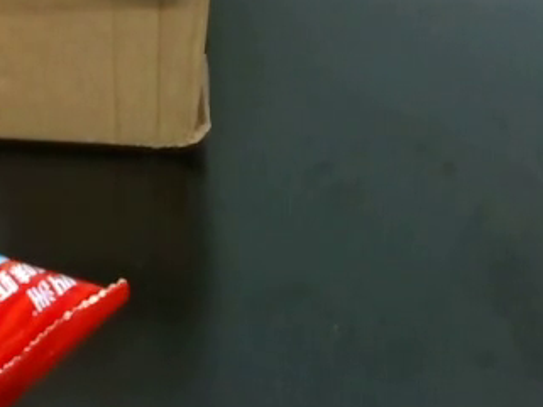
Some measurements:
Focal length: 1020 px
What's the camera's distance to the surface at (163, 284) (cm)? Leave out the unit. 40.7
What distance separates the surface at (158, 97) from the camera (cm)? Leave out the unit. 45.7
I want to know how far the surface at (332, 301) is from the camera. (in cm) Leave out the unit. 41.0
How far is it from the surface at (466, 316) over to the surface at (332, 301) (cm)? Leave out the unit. 5.4
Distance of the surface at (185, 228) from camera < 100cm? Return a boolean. True
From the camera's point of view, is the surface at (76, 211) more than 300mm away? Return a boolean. True
